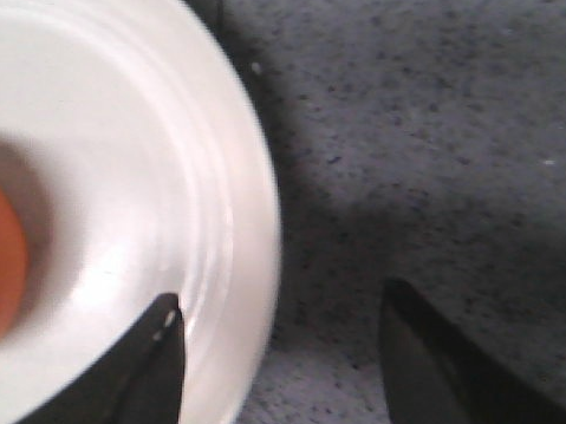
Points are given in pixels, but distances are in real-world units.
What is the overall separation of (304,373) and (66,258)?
0.088m

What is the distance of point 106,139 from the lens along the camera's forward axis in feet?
0.641

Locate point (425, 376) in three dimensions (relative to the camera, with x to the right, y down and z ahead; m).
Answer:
(0.020, 0.023, 0.084)

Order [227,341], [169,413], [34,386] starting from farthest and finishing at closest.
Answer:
[34,386] → [227,341] → [169,413]

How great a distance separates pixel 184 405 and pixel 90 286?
0.108m

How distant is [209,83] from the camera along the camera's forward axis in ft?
0.578

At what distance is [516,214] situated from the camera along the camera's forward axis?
0.192 meters

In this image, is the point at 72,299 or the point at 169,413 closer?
the point at 169,413

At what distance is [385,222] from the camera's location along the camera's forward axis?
19.4 cm

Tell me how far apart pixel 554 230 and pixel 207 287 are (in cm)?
11.4

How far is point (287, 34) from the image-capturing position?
0.637ft

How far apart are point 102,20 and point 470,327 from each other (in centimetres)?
15.7

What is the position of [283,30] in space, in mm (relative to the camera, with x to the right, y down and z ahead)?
(0, -62, 194)

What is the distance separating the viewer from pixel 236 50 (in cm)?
19.5

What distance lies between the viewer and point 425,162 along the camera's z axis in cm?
19.3

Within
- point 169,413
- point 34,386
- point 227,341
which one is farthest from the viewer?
point 34,386

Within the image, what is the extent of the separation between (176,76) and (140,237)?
55 millimetres

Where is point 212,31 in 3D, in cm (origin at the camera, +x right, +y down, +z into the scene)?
(-2.4, -6.2, 19.6)

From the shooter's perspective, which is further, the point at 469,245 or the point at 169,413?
the point at 469,245

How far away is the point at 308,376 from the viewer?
19.6 cm

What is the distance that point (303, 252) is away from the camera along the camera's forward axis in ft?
0.643

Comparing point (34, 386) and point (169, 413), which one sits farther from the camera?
point (34, 386)
